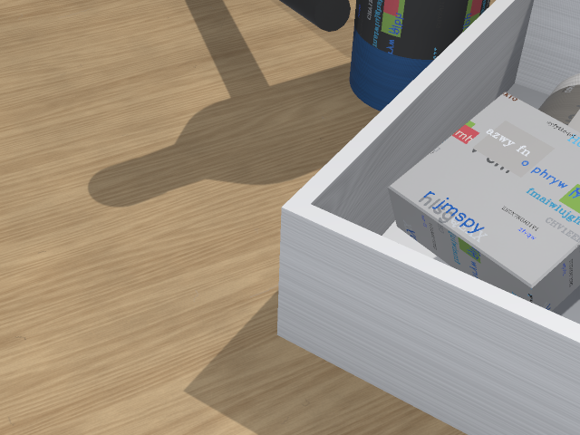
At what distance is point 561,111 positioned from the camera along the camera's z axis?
17.15 inches

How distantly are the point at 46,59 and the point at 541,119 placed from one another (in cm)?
32.3

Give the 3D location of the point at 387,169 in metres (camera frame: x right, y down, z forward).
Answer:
(0.045, -0.022, 0.412)

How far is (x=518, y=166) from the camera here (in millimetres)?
364

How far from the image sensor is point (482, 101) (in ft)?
1.66

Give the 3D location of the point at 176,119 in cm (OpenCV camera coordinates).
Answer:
(-6.6, -5.7, 51.7)

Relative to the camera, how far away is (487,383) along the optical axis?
13.27 inches

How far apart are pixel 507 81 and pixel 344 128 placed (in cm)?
10.6

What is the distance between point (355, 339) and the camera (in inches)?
14.45

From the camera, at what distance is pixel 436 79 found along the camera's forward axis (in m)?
0.42

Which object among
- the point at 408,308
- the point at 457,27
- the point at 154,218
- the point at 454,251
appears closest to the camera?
the point at 408,308

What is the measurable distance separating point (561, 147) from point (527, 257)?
57mm

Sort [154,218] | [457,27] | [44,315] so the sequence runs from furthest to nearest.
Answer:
[457,27] > [154,218] > [44,315]

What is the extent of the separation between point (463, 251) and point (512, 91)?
221mm

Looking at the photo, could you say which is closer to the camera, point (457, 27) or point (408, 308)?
point (408, 308)

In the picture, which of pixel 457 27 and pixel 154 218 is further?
pixel 457 27

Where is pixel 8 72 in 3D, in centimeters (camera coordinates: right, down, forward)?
(-17.3, -8.9, 54.9)

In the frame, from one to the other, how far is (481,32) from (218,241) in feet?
0.56

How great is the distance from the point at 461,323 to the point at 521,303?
2.4cm

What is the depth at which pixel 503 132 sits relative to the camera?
0.38 m

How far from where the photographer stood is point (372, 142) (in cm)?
38.1

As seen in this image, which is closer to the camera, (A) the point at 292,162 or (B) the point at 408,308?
(B) the point at 408,308

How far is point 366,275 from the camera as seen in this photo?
34.1 cm
